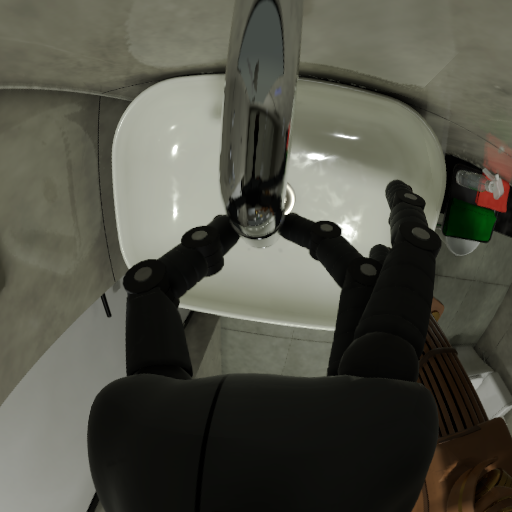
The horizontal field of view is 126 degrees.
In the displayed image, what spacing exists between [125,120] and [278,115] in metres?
0.31

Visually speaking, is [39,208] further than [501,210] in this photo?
No

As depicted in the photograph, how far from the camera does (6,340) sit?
15.7 centimetres

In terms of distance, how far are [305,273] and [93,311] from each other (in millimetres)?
609

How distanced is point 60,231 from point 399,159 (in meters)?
0.53

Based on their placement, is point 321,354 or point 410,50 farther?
point 321,354

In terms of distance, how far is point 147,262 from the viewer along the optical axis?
9.8 cm

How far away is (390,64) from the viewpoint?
13.3cm

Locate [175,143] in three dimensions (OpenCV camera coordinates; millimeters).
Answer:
(-135, -189, 343)

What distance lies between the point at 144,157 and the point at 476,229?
2.851 feet

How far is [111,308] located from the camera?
654mm

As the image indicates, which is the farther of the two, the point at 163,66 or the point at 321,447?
the point at 163,66

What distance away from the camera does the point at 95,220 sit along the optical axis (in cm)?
33.6

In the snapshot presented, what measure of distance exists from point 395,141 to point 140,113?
0.38 m

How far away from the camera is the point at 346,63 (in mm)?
160

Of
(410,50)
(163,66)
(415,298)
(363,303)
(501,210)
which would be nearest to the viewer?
(415,298)

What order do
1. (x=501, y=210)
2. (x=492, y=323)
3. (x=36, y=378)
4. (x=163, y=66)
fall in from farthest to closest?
1. (x=492, y=323)
2. (x=501, y=210)
3. (x=36, y=378)
4. (x=163, y=66)

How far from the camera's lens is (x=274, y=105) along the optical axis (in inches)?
2.38

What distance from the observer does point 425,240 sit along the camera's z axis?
6.4cm

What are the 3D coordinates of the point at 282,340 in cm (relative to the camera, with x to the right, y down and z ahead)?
(18.9, 60.2, 157.4)

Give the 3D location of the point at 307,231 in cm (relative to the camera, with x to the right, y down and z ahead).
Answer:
(2.6, -1.3, 11.7)

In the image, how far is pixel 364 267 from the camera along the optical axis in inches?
3.49

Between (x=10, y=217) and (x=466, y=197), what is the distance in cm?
96.1
